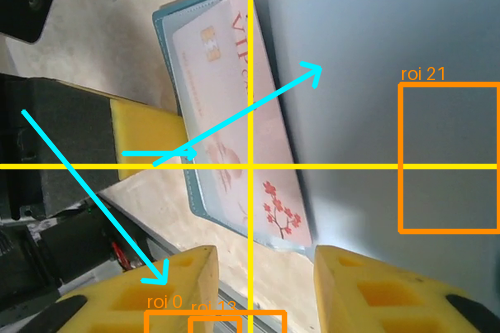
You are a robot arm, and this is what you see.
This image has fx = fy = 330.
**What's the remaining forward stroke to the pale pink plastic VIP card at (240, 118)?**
42 mm

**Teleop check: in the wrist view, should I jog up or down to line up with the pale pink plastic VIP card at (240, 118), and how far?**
Up: 27 mm

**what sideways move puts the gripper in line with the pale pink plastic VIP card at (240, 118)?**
Left: 9 mm

